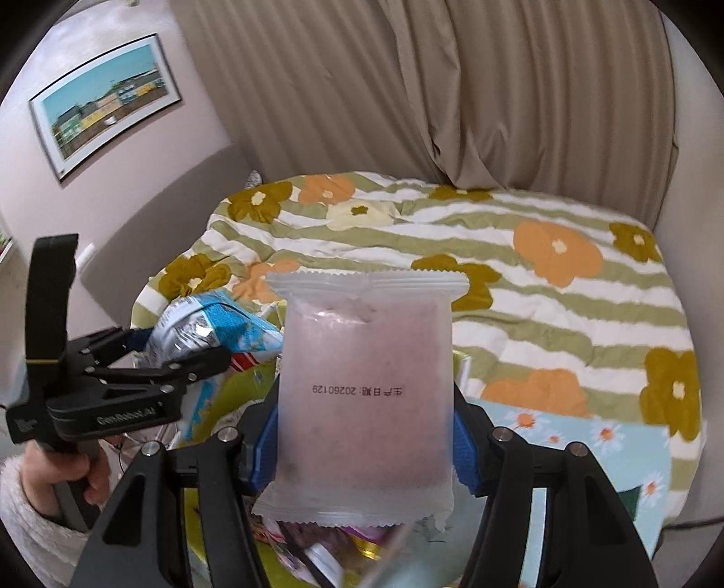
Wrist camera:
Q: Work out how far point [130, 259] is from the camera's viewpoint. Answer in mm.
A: 827 mm
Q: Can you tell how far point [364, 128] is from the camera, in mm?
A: 1078 mm
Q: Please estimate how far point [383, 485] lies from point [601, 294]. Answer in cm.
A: 77.4 cm
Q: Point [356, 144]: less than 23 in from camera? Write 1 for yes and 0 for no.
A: 0
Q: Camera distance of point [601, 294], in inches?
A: 21.0 in
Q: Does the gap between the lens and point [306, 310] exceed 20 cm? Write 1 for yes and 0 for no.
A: 0
